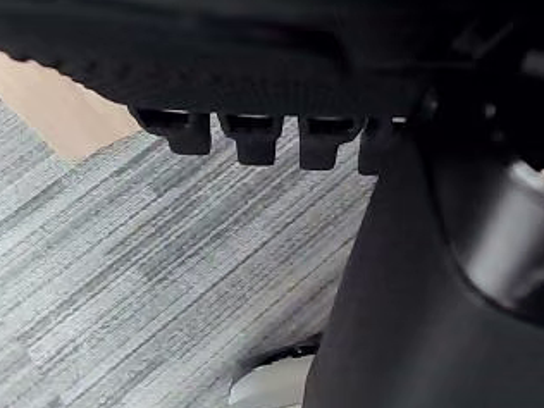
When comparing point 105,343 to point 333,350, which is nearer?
point 333,350

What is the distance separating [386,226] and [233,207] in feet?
1.946

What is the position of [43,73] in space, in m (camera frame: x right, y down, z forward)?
(-0.203, -0.116, 0.478)

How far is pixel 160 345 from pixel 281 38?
0.598m

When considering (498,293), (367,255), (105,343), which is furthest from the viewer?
(105,343)

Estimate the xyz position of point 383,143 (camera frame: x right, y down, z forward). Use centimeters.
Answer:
(2.3, -1.2, 10.6)

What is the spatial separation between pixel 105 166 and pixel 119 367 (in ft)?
0.826

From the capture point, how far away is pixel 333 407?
6.3 centimetres

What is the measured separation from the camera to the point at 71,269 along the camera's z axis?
63.9 centimetres

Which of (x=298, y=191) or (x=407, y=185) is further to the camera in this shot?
(x=298, y=191)

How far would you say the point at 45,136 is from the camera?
55.6 centimetres

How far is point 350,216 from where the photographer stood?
2.079 ft

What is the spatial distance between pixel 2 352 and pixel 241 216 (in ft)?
1.047

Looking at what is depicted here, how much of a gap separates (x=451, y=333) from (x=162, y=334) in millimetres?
598

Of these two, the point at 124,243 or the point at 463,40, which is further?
the point at 124,243

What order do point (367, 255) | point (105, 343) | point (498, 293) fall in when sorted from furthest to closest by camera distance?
point (105, 343), point (367, 255), point (498, 293)

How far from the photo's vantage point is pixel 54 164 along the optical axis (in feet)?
2.239

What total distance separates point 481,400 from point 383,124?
0.063m

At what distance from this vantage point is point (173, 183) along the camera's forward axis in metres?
0.663

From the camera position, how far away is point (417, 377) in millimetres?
50

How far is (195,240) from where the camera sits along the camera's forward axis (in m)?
0.639

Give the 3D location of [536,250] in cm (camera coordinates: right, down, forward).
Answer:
(2.1, 0.4, 4.1)

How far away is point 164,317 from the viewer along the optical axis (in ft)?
2.015
